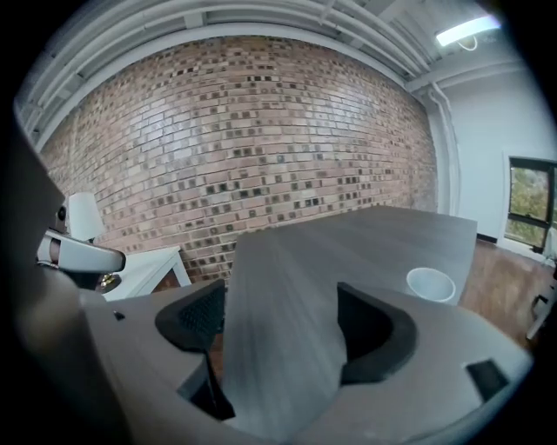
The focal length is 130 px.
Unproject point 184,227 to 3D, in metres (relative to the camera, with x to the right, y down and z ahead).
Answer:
(-0.581, 0.041, 0.691)

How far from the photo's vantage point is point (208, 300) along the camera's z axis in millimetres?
62

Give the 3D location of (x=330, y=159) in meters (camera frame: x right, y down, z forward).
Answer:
(0.352, -0.428, 0.835)

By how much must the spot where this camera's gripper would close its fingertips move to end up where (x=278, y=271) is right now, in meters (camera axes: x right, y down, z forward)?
(0.004, 0.095, 0.257)

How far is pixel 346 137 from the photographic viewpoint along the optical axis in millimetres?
837

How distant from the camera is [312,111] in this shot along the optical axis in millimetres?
742

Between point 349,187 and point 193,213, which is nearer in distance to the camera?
point 193,213

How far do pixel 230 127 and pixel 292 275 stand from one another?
831 millimetres

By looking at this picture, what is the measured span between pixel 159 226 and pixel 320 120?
50.38 inches

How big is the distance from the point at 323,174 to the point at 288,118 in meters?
0.435

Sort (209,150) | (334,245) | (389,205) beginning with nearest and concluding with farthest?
(334,245), (209,150), (389,205)

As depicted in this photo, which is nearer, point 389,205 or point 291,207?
point 291,207

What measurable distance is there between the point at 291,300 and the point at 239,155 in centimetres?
75.3

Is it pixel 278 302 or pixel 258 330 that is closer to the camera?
pixel 258 330

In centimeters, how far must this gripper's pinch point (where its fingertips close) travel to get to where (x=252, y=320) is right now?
18.1

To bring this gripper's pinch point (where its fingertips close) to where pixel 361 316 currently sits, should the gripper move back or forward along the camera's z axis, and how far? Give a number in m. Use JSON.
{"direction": "back", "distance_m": 0.051}

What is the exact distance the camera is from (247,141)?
691 millimetres

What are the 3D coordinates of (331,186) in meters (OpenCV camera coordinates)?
(0.361, -0.241, 0.874)

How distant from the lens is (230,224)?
0.759m

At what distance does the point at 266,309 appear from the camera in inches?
9.29

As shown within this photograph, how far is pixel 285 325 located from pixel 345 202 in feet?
3.085

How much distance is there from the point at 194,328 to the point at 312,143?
0.964 metres

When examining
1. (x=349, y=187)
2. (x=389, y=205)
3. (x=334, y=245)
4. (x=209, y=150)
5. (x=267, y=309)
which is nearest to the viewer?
(x=267, y=309)

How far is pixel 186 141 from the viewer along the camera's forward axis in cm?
60.1

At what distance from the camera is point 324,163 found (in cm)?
83.0

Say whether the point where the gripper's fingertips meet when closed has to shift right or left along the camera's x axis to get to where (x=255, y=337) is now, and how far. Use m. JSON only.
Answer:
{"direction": "left", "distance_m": 0.035}

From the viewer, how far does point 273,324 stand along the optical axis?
20.0 centimetres
